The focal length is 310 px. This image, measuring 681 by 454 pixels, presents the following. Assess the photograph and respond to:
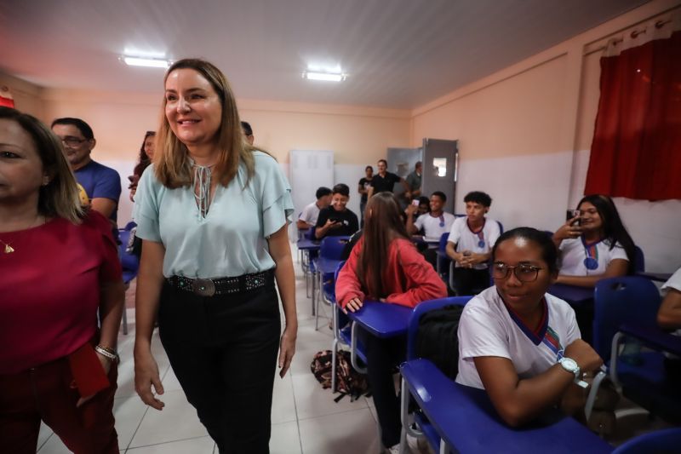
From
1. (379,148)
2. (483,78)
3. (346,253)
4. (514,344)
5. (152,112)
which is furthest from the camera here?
(379,148)

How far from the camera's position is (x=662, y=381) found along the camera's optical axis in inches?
57.6

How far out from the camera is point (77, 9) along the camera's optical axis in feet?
10.7

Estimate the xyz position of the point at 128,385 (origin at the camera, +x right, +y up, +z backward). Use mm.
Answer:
(-1509, -1125, -2170)

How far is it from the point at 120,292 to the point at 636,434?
107 inches

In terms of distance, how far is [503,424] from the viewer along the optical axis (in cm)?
85

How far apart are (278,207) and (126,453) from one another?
169cm

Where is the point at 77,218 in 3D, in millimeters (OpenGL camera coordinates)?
(-829, 27, -964)

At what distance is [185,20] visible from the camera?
11.4 feet

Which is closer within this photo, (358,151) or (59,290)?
(59,290)

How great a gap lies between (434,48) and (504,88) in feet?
5.10

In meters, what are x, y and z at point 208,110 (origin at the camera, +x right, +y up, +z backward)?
(-0.39, 0.34, -0.90)

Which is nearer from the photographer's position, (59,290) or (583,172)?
(59,290)

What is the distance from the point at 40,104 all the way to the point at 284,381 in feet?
25.0

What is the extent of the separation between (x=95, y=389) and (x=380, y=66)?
5.19 meters

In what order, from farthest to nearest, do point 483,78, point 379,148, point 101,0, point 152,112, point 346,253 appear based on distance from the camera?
point 379,148, point 152,112, point 483,78, point 101,0, point 346,253

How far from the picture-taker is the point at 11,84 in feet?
17.6

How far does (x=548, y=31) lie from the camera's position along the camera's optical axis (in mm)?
3668

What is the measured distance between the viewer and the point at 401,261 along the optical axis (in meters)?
1.75

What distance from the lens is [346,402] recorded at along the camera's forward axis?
2025mm

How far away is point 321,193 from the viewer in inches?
168

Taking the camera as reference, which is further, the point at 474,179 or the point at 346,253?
the point at 474,179

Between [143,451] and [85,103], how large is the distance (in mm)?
7299
